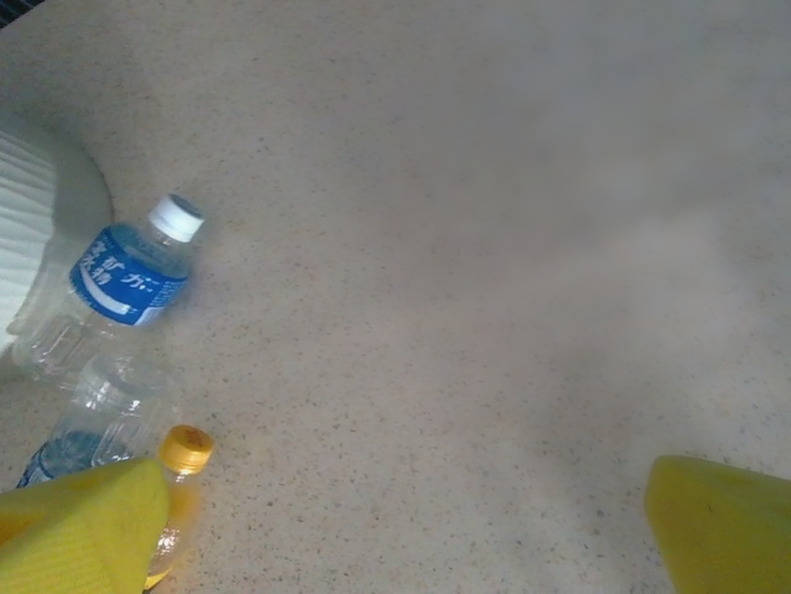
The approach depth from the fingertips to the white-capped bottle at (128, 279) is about 222 mm.
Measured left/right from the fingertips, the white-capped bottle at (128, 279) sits 180 mm left.
